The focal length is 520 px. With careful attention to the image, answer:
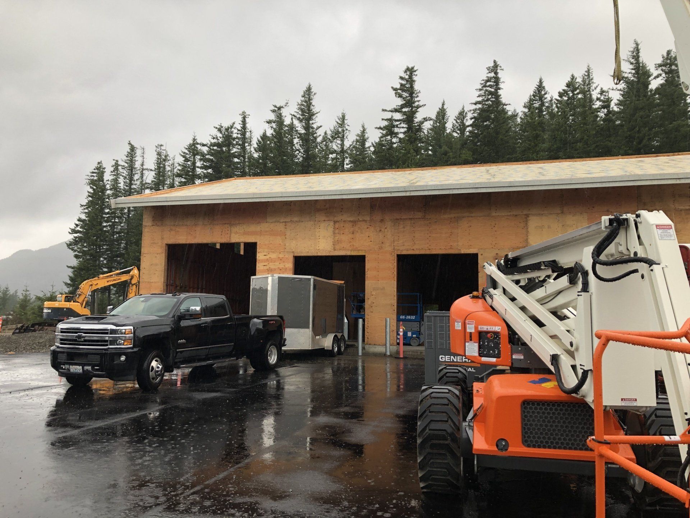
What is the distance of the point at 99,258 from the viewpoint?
65.4 metres

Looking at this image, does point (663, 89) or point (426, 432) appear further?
point (663, 89)

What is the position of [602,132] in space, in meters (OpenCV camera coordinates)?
(23.26, -11.46, 47.31)

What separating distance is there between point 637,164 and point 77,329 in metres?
21.2

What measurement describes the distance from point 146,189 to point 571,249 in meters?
82.6

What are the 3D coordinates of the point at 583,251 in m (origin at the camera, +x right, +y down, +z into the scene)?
(1.85, -0.05, 4.05)

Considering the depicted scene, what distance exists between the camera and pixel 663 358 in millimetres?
3053

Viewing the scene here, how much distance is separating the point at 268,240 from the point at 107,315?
448 inches

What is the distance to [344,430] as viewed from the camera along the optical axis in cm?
750

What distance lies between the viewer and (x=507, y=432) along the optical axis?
4.15 meters

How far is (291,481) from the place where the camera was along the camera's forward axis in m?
5.27

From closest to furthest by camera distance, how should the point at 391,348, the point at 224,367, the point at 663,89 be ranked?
the point at 224,367 → the point at 391,348 → the point at 663,89

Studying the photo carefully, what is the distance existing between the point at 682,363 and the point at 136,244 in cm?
6889

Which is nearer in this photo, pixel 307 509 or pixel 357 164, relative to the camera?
pixel 307 509

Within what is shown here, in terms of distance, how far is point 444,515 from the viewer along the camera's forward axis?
4.43 metres

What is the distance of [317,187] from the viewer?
22.5 meters

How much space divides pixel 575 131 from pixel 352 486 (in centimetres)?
4972

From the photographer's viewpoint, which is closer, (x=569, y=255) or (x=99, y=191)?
(x=569, y=255)

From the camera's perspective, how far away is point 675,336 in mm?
2527

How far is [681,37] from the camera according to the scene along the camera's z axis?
3.20 m

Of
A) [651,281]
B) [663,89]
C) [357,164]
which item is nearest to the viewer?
[651,281]

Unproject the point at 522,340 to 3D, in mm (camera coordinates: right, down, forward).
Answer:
(1915, 883, 5648)

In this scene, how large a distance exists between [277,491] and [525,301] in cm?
298
